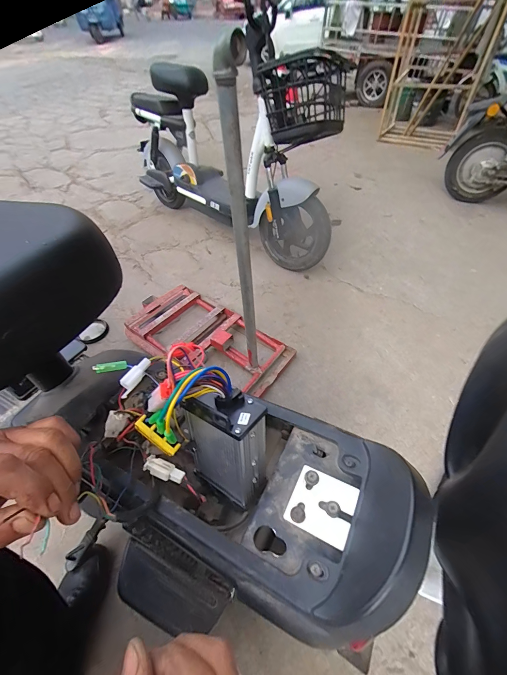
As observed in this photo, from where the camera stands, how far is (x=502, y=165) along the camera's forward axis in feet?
5.370

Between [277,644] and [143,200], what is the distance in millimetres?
2086

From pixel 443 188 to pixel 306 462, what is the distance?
223.9cm

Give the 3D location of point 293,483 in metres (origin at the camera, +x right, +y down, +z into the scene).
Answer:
(0.037, 0.136, 0.274)

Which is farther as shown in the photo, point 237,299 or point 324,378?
point 237,299

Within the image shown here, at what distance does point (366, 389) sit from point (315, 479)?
800mm

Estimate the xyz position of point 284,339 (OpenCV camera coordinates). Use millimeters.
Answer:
(120, 9, 1145)

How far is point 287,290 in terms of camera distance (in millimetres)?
1327

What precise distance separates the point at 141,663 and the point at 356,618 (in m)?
0.132

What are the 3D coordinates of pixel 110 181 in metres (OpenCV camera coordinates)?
(-1.083, -1.178, 2.219)

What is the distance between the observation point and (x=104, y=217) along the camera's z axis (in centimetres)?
166.7

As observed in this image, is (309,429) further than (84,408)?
No

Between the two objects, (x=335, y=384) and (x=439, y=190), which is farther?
(x=439, y=190)

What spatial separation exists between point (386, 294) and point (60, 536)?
55.06 inches

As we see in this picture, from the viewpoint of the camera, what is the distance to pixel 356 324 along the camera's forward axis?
1188mm

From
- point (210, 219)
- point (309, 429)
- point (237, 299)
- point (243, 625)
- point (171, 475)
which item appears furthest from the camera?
point (210, 219)

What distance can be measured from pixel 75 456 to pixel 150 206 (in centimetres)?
196.9

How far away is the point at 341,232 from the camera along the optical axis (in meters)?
1.623

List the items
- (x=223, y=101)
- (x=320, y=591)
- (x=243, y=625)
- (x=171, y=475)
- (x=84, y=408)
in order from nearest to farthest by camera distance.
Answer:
1. (x=320, y=591)
2. (x=171, y=475)
3. (x=84, y=408)
4. (x=223, y=101)
5. (x=243, y=625)

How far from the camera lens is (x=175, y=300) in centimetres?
122.3

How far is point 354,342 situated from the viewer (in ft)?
3.701

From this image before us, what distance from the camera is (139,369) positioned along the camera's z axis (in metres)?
0.253

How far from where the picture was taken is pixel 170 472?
272mm
